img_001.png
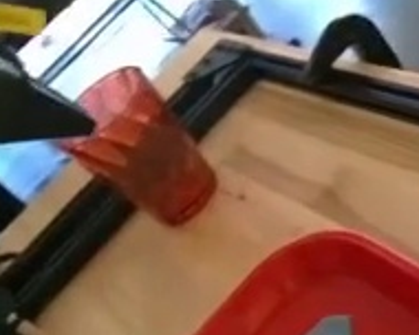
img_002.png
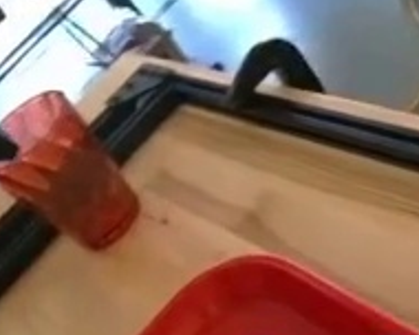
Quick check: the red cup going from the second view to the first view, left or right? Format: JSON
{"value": "right"}
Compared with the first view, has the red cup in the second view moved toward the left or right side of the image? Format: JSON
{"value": "left"}
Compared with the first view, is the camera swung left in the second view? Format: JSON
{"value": "no"}
